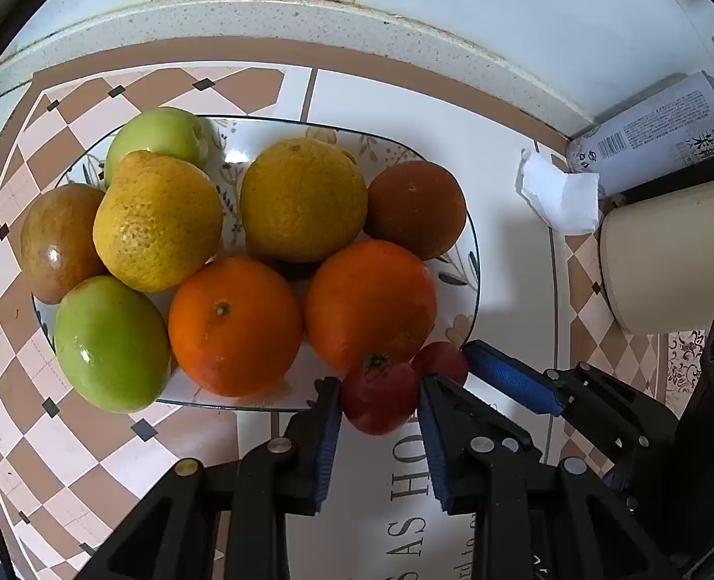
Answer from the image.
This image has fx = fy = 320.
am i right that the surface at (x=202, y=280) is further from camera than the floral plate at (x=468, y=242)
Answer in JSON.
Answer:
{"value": false}
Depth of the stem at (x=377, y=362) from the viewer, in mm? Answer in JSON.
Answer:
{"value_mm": 110}
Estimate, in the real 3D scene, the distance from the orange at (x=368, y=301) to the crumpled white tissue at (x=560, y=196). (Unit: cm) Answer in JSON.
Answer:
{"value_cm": 23.6}
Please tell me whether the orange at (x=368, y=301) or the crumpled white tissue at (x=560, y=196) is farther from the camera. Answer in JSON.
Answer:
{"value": "crumpled white tissue"}
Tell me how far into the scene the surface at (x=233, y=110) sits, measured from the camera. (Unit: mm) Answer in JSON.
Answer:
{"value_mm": 181}
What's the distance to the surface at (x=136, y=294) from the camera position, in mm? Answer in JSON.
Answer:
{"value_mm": 103}
